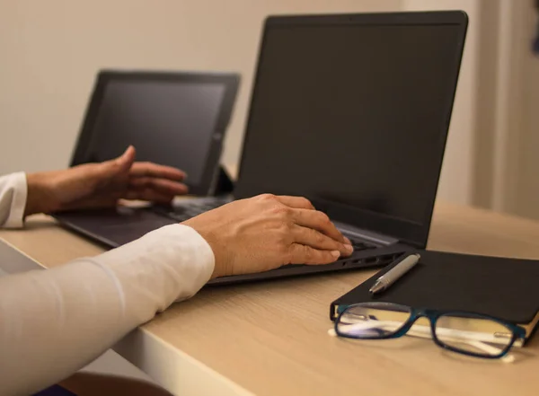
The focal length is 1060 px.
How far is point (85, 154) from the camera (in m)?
1.390
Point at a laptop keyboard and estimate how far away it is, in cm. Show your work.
Location: (219, 202)
Opposite edges: (154, 207), (375, 245)
Size in the image = √((375 - 154)² + (245 - 207)²) = 224 px
Physical size ≈ 24.7 cm
Distance = focal length × physical size / size in the image = 1060 × 24.7 / 224 = 116.9 cm
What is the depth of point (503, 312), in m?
0.750
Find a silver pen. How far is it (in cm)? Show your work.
Location: (394, 273)
Opposite edges: (370, 292), (419, 255)
Size in the image = √((419 - 370)² + (292 - 255)²) = 61 px
Physical size ≈ 4.8 cm
Distance = focal length × physical size / size in the image = 1060 × 4.8 / 61 = 83.4 cm
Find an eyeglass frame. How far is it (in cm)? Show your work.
Location: (433, 321)
Opposite edges: (338, 317), (525, 337)
Size in the image = √((525 - 338)² + (337 - 317)²) = 188 px
Physical size ≈ 13.5 cm
Distance = focal length × physical size / size in the image = 1060 × 13.5 / 188 = 76.1 cm
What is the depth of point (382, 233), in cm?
101.6
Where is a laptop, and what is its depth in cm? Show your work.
Location: (349, 127)
Opposite edges: (260, 278), (417, 14)
Size in the image = √((417 - 260)² + (278 - 14)²) = 307 px
Physical size ≈ 30.8 cm
Distance = focal length × physical size / size in the image = 1060 × 30.8 / 307 = 106.3 cm
